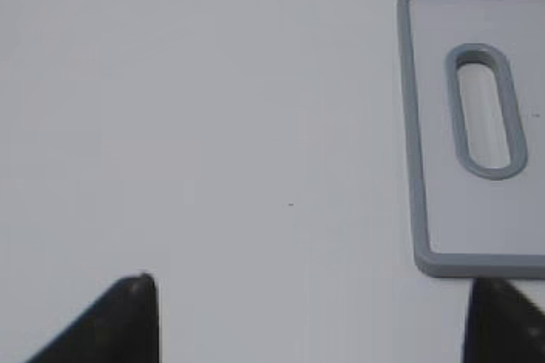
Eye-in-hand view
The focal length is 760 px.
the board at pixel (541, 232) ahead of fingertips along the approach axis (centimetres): 25
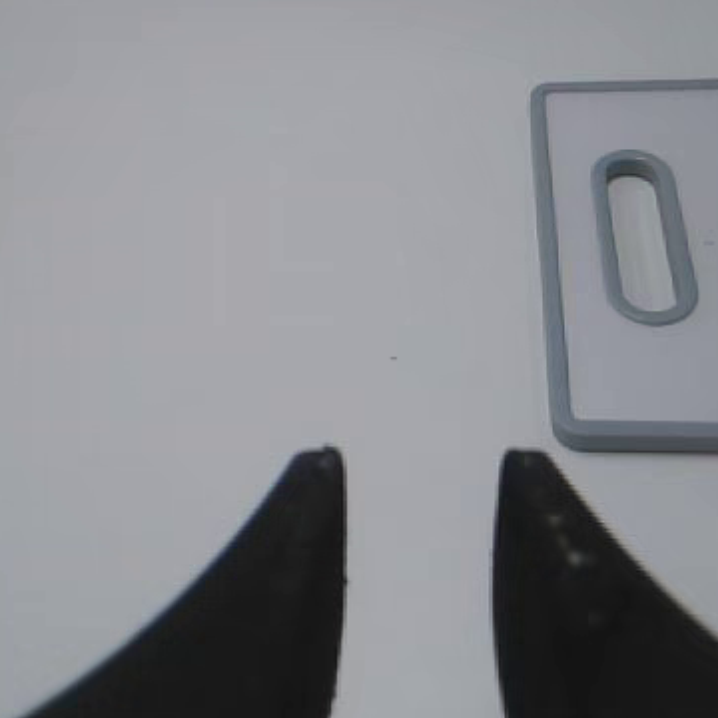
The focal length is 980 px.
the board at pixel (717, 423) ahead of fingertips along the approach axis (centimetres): 24
